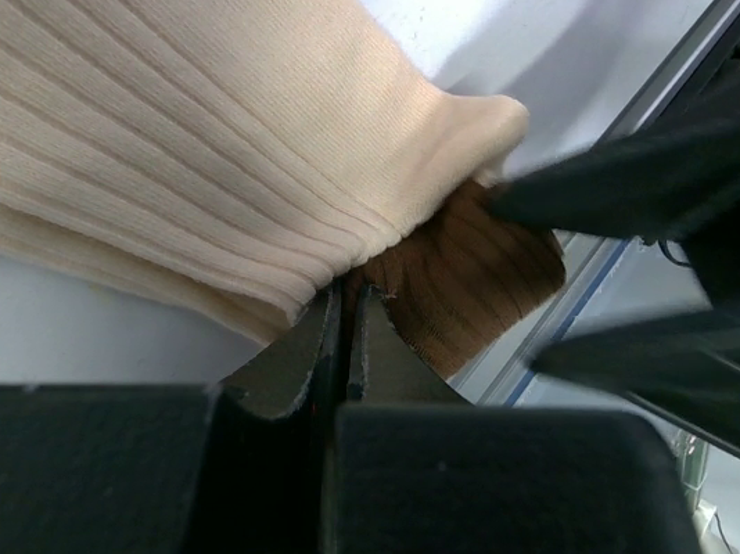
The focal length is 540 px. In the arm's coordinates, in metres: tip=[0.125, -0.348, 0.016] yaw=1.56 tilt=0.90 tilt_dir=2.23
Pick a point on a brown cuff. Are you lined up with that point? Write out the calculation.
Brown cuff: pixel (469, 274)
Where the gripper would land, going straight down: (332, 283)
Offset right in the picture ~ 0.027 m
Offset up in the picture ~ 0.004 m
Picture right, in the arm's axes = (cos(yaw), sin(yaw)) = (cos(1.56), sin(1.56)) = (0.011, 1.000)
Picture up, in the arm's axes = (-sin(yaw), cos(yaw)) = (-1.000, 0.011)
Move = offset right * picture right + offset up * picture up = 0.027 * (0.011, 1.000) + 0.004 * (-1.000, 0.011) = (-0.004, 0.027) m
New position = tip + move = (0.125, -0.348) + (-0.004, 0.027) = (0.121, -0.321) m
Distance to move = sqrt((-0.004)**2 + 0.027**2) = 0.027 m
Lined up (within 0.02 m)? 0.027 >= 0.02, so no
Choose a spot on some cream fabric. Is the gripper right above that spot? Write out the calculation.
Cream fabric: pixel (179, 122)
Where the gripper would land, going straight down: (332, 283)
Offset right in the picture ~ -0.041 m
Offset up in the picture ~ 0.052 m
Picture right, in the arm's axes = (cos(yaw), sin(yaw)) = (cos(1.56), sin(1.56)) = (0.011, 1.000)
Picture up, in the arm's axes = (-sin(yaw), cos(yaw)) = (-1.000, 0.011)
Move = offset right * picture right + offset up * picture up = -0.041 * (0.011, 1.000) + 0.052 * (-1.000, 0.011) = (-0.052, -0.040) m
New position = tip + move = (0.125, -0.348) + (-0.052, -0.040) = (0.073, -0.388) m
Distance to move = sqrt((-0.052)**2 + (-0.040)**2) = 0.066 m
Lined up (within 0.02 m)? 0.066 >= 0.02, so no
